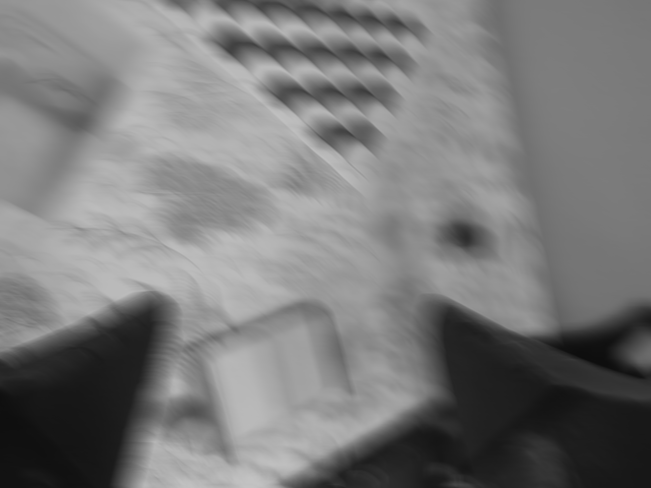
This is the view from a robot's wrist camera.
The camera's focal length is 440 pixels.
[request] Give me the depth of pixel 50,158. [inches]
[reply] around 13.1 inches
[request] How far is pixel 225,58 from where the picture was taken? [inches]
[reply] around 17.8 inches
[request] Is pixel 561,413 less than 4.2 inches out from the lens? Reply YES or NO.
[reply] YES
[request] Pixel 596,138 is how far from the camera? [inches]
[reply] around 28.8 inches
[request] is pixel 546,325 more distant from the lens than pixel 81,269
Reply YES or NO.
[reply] YES
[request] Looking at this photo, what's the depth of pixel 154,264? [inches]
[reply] around 14.8 inches
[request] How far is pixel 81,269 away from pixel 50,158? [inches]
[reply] around 3.6 inches
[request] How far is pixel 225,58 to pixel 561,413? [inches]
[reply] around 18.2 inches
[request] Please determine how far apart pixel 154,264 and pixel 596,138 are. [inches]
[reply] around 28.1 inches
